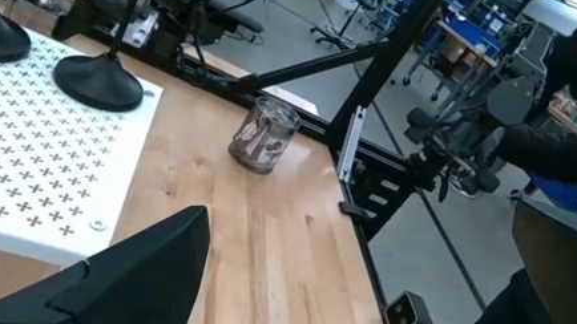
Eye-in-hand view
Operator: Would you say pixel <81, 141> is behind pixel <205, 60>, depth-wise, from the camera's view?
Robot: no
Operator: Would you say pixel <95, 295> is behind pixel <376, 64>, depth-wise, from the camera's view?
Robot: no
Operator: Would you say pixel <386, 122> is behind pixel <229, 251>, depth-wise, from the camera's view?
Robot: yes
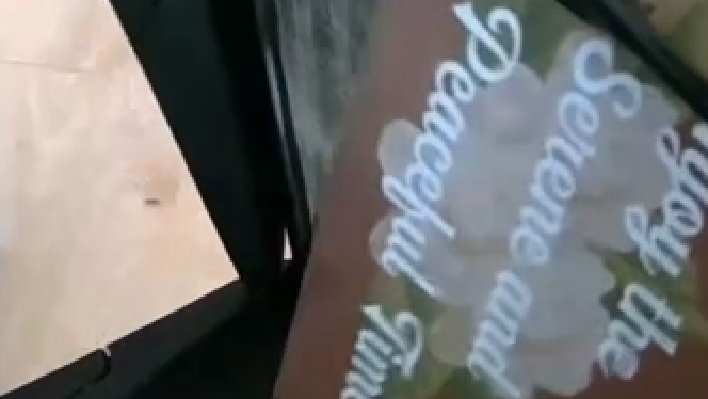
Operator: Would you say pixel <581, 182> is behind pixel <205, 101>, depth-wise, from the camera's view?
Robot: no
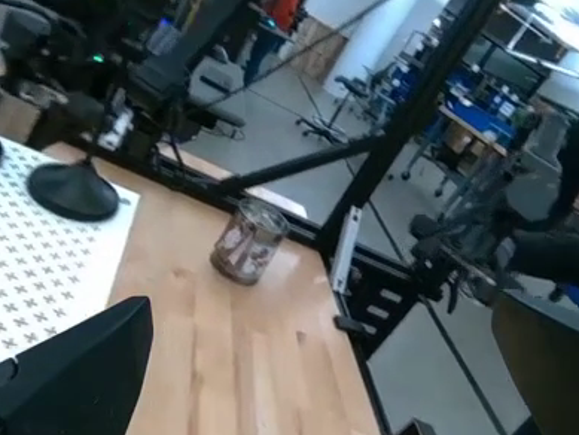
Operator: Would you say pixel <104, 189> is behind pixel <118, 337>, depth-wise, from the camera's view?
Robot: yes
